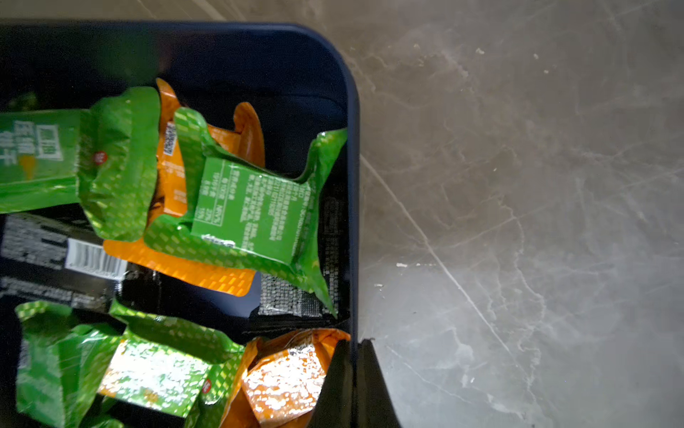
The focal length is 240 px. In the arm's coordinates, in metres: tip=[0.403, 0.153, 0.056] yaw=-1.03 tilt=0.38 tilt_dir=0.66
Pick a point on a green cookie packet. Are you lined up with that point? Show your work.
Green cookie packet: at (82, 156)
Going straight down, the gripper lands at: (348, 332)
Offset right in the picture ≈ -0.111 m
Offset up in the picture ≈ 0.072 m
Picture right, in the arm's axes = (cos(yaw), sin(yaw)) = (cos(-1.03), sin(-1.03)) = (0.515, -0.857)
Picture up, in the arm's axes = (-sin(yaw), cos(yaw)) = (0.857, 0.515)
Move = offset right * picture right + offset up * picture up = -0.111 * (0.515, -0.857) + 0.072 * (0.857, 0.515) = (0.005, 0.132) m
Target = tip + move = (0.403, 0.153) + (0.005, 0.132) = (0.408, 0.285) m
Distance to move = sqrt(0.005^2 + 0.132^2) = 0.132 m
Lined up (within 0.02 m)? 0.132 >= 0.02, so no
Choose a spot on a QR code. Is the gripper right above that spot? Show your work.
QR code: at (169, 136)
Going straight down, the gripper lands at: (348, 332)
Offset right in the picture ≈ -0.075 m
Offset up in the picture ≈ 0.080 m
Picture right, in the arm's axes = (cos(yaw), sin(yaw)) = (cos(-1.03), sin(-1.03)) = (0.515, -0.857)
Picture up, in the arm's axes = (-sin(yaw), cos(yaw)) = (0.857, 0.515)
Move = offset right * picture right + offset up * picture up = -0.075 * (0.515, -0.857) + 0.080 * (0.857, 0.515) = (0.030, 0.105) m
Target = tip + move = (0.403, 0.153) + (0.030, 0.105) = (0.433, 0.258) m
Distance to move = sqrt(0.030^2 + 0.105^2) = 0.109 m
Lined up (within 0.02 m)? 0.109 >= 0.02, so no
